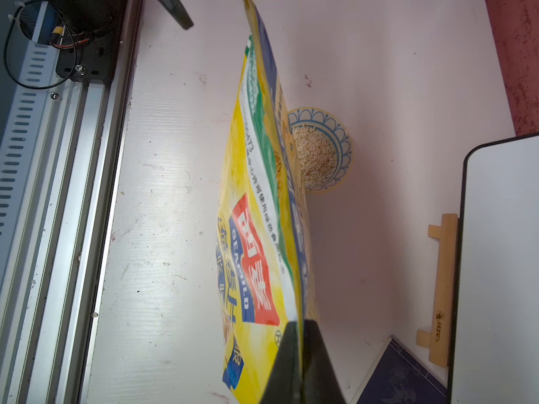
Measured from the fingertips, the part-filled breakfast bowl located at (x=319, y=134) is 30.0 centimetres away.
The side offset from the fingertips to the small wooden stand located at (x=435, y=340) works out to 17.7 centimetres to the right.
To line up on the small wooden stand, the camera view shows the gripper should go down.
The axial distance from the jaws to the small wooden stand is 13.5 centimetres.
